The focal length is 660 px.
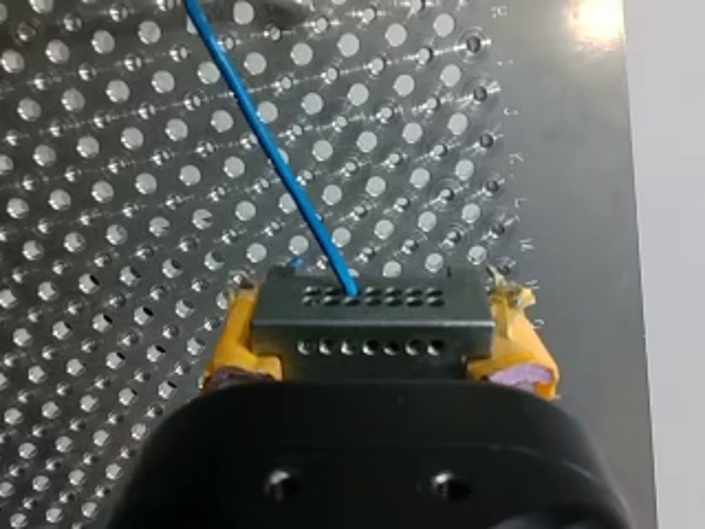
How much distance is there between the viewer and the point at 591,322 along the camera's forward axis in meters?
0.339

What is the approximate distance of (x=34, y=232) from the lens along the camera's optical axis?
0.312 metres

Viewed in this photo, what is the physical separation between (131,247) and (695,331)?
30.2cm

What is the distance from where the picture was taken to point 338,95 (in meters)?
0.311

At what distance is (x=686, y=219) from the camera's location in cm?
34.6

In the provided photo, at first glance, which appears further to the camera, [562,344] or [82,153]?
[562,344]

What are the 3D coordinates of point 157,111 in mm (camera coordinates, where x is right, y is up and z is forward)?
(-86, 67, 298)

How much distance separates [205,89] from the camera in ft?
0.979

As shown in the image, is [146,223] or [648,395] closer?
[146,223]

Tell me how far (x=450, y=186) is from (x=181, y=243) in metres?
0.132

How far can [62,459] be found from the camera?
347mm

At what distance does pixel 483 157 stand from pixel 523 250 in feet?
0.167

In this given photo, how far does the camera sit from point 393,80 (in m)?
0.309

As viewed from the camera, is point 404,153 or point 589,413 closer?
point 404,153

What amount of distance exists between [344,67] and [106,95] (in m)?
0.105

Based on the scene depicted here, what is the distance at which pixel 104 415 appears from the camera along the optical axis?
13.46 inches

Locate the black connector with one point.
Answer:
(369, 325)

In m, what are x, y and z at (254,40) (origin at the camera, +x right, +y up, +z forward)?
(-0.044, 0.101, 0.306)
